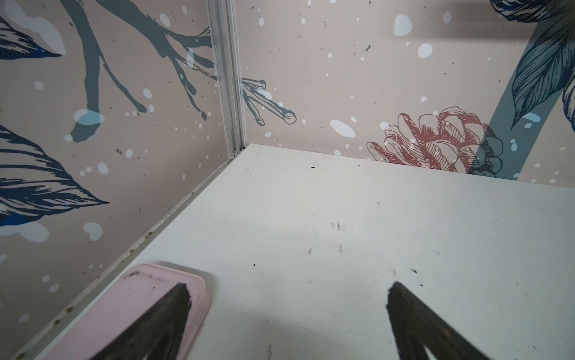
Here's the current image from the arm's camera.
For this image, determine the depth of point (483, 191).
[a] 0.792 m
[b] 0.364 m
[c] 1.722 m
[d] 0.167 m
b
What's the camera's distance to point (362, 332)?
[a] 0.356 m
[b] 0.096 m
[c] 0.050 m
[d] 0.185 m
d
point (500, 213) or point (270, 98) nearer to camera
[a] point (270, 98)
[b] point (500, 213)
b
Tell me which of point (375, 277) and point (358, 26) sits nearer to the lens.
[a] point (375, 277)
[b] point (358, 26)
a
